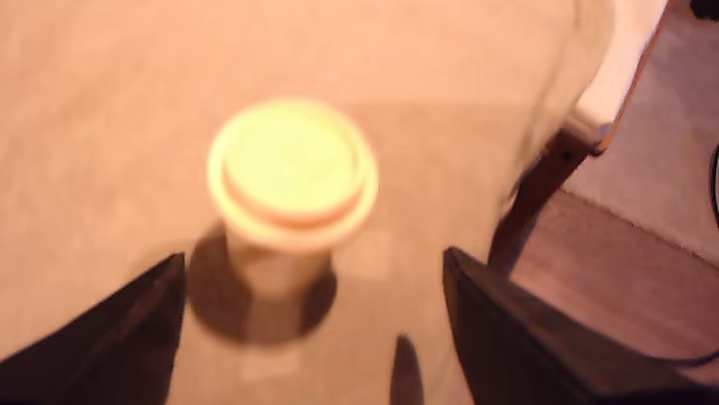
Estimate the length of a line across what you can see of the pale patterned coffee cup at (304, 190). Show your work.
Real span ≈ 3.4 cm
Opposite edges: (222, 214), (376, 171)
Span in pixels = √((376 - 222)² + (214 - 171)²) = 160 px
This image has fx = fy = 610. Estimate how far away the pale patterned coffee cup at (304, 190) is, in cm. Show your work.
Distance from the camera = focal length × real span / span in pixels = 610 × 3.4 / 160 = 13.0 cm
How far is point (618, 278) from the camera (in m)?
1.06
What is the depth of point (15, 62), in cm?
18.5
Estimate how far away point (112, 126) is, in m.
0.17
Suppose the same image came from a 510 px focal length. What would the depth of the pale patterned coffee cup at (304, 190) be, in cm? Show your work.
Distance from the camera = focal length × real span / span in pixels = 510 × 3.4 / 160 = 10.8 cm
